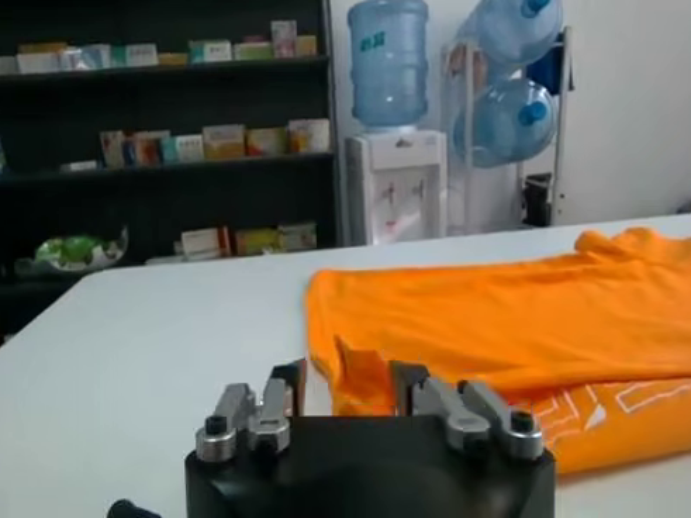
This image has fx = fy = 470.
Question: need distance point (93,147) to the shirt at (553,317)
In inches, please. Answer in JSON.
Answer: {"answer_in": 70.0}

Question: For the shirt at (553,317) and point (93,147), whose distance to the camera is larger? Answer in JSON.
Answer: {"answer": "point (93,147)"}

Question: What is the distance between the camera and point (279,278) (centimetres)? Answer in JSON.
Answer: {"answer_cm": 54.6}

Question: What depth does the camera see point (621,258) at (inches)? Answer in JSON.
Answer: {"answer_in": 20.5}

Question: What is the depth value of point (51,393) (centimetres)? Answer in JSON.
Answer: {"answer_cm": 33.8}

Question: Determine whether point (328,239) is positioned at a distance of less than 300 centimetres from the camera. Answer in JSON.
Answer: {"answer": true}

